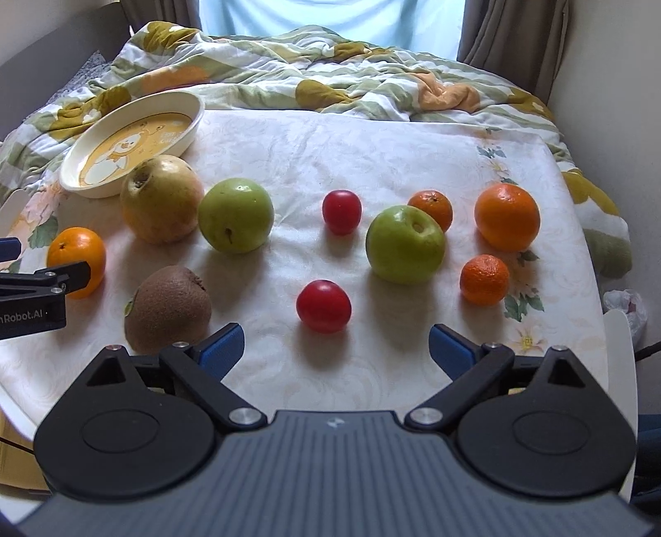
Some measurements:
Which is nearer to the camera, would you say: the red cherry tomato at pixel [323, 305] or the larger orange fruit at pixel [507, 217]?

The red cherry tomato

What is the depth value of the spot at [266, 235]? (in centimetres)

20.2cm

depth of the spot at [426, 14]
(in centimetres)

103.4cm

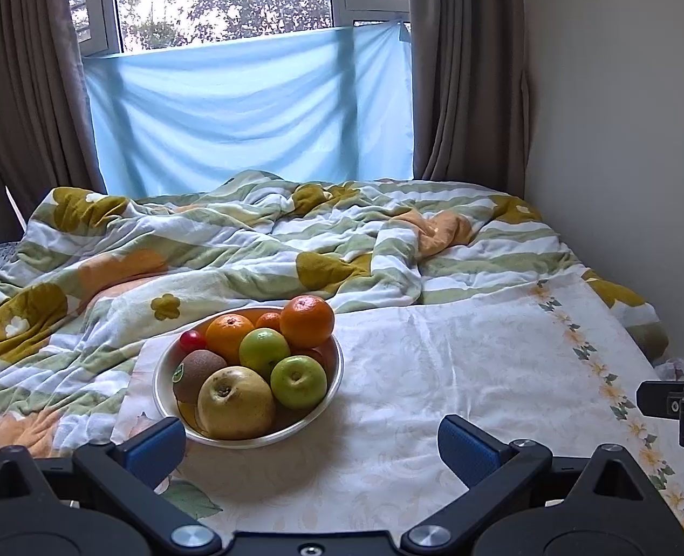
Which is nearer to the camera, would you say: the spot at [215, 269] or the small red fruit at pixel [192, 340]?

The small red fruit at pixel [192, 340]

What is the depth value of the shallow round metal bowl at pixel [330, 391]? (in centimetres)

35.5cm

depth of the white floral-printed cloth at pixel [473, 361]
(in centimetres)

42.7cm

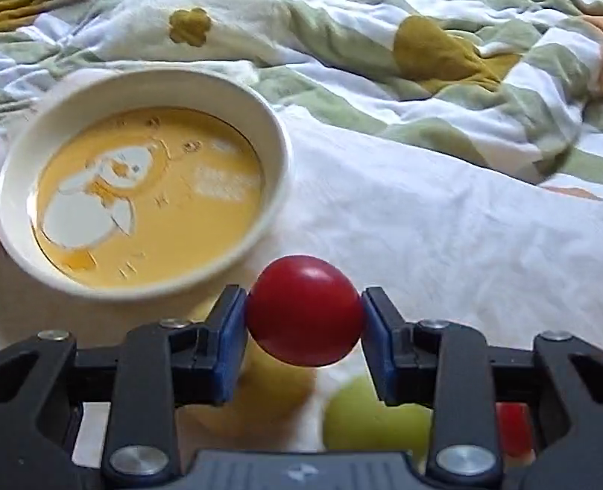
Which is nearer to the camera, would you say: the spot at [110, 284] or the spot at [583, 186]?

The spot at [110, 284]

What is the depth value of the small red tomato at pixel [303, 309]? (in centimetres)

12.9cm

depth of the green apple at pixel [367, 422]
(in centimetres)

23.2cm

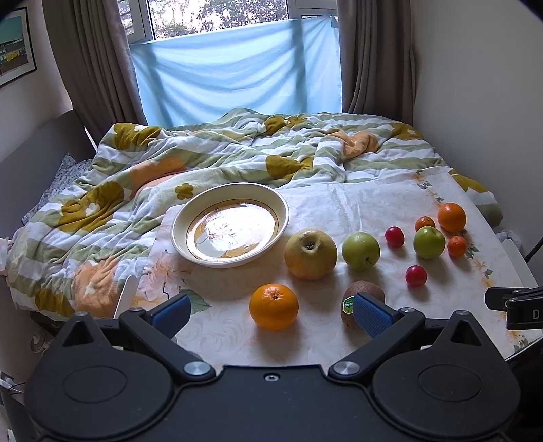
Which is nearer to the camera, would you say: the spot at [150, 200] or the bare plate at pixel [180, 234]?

The bare plate at pixel [180, 234]

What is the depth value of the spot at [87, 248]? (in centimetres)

70.0cm

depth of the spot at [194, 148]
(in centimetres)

93.7cm

